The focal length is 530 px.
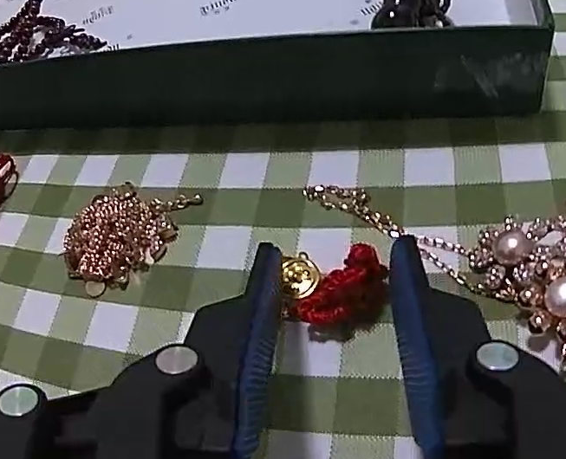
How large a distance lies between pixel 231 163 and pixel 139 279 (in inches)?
1.92

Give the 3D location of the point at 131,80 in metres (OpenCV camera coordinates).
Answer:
(-0.053, -0.049, 0.172)

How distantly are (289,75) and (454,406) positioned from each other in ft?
0.380

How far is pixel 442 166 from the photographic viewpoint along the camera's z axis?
0.152 metres

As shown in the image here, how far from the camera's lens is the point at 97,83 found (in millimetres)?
176

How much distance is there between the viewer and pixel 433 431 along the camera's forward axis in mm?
68

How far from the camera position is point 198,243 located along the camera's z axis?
157 mm

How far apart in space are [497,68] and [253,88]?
0.251ft

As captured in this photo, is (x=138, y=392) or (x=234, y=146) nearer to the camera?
(x=138, y=392)

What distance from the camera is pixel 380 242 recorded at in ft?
0.470

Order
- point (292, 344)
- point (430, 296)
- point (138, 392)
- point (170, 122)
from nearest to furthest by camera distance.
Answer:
point (138, 392)
point (430, 296)
point (292, 344)
point (170, 122)

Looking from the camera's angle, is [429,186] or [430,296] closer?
[430,296]

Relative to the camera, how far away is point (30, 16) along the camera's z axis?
0.258 meters

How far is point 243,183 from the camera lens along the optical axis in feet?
0.545

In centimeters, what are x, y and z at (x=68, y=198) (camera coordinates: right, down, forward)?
(-7.7, -0.9, 18.0)

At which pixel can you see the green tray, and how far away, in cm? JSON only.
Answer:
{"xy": [213, 87], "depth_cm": 16.8}

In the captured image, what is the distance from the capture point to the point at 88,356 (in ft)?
0.465

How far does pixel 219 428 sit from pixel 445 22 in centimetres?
16.3
